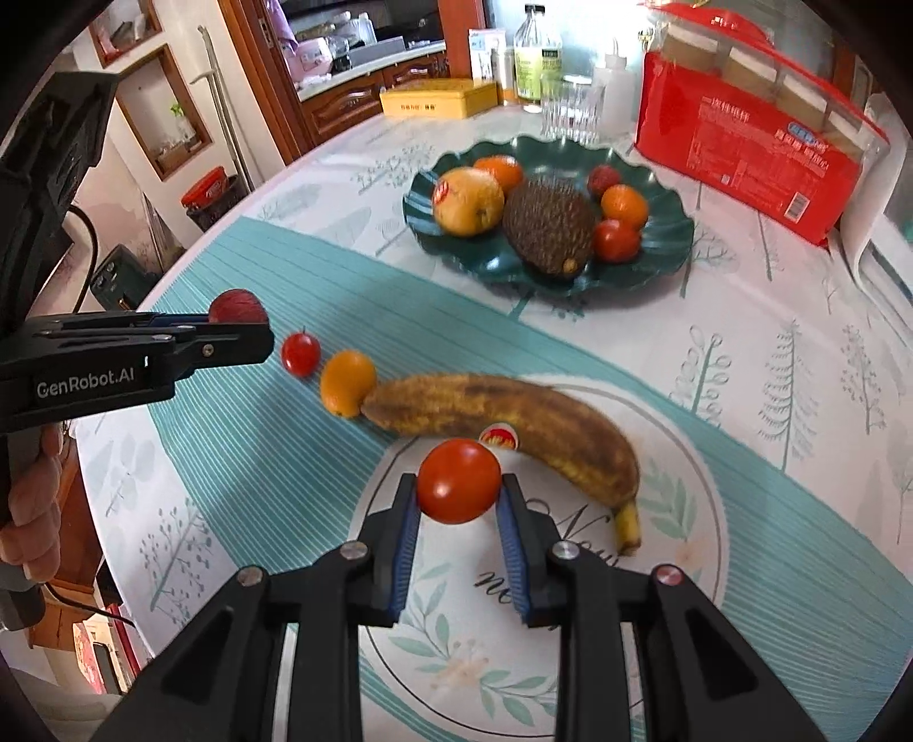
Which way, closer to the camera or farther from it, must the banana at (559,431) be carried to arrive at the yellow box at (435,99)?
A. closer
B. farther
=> B. farther
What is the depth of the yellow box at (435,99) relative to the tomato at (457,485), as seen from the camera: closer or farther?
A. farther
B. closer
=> A. farther
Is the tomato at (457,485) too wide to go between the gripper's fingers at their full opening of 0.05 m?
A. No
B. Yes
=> A. No
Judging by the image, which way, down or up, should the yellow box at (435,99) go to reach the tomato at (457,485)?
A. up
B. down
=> B. down
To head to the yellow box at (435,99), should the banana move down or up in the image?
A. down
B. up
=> B. up
